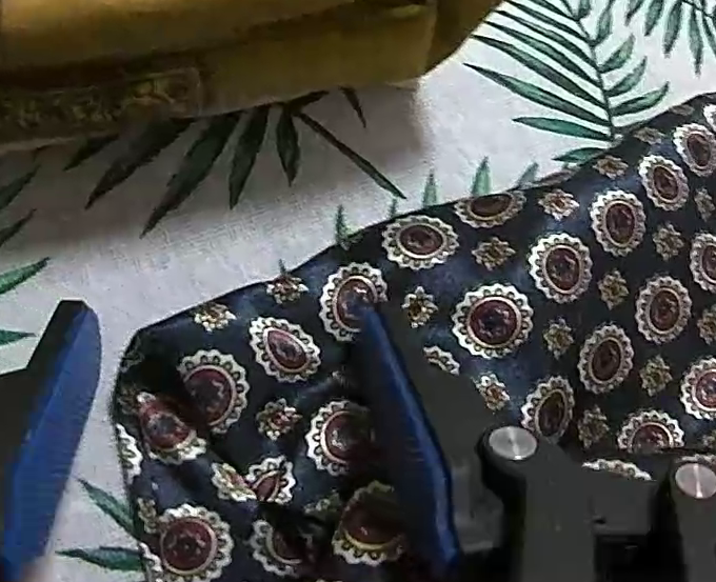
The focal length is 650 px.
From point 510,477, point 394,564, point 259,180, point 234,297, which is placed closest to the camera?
point 510,477

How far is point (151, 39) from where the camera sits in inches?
4.13

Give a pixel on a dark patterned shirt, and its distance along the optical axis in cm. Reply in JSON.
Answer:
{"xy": [610, 348], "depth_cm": 13.4}

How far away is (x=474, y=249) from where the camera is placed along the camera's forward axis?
133 mm

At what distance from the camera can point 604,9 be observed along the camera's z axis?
0.689 feet

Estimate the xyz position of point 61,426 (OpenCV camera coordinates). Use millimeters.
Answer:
(-43, 22, 89)

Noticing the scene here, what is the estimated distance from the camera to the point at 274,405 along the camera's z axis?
115 mm

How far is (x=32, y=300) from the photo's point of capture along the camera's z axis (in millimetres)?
120

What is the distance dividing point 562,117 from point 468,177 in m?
0.043

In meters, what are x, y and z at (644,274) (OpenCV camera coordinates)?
(0.066, -0.001, 0.139)

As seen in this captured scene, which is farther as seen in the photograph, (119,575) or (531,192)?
(531,192)

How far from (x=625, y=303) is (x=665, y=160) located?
0.132 feet

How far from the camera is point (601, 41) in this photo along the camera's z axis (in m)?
0.201

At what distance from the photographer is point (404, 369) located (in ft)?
0.326

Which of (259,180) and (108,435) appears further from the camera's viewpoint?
(259,180)

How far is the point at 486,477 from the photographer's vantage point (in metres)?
0.080

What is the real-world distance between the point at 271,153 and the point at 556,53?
0.104 metres

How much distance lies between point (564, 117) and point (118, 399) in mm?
143
